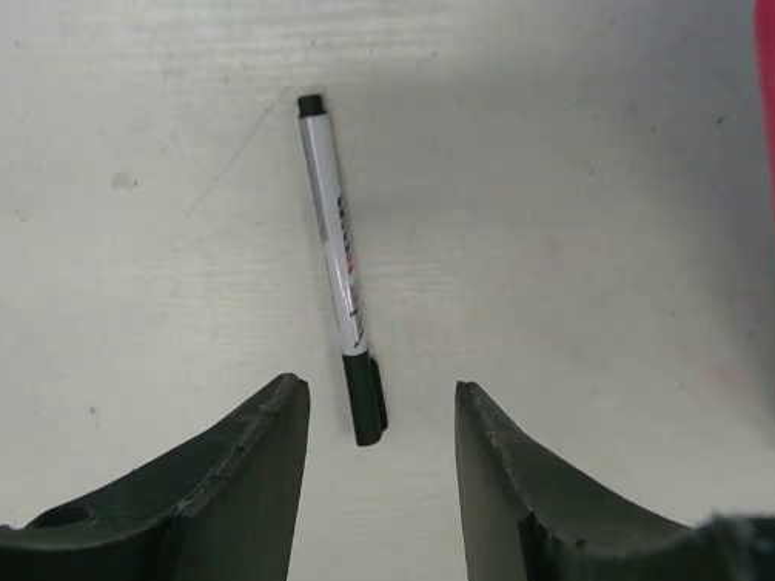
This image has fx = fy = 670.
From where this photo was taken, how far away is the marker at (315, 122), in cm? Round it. 24
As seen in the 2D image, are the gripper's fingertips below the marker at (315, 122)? yes
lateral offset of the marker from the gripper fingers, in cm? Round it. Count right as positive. -3
